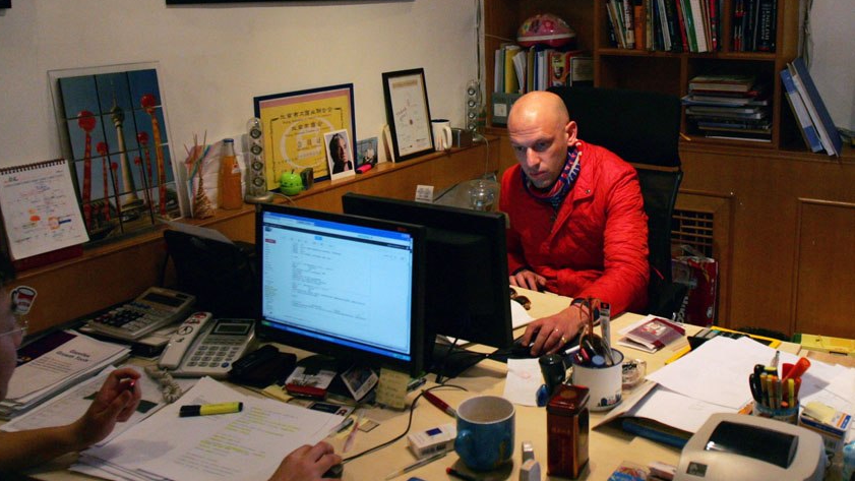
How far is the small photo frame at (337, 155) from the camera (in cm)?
332.2
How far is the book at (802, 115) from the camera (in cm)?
344.1
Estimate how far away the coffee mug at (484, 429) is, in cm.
159.4
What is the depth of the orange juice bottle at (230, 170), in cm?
286.7
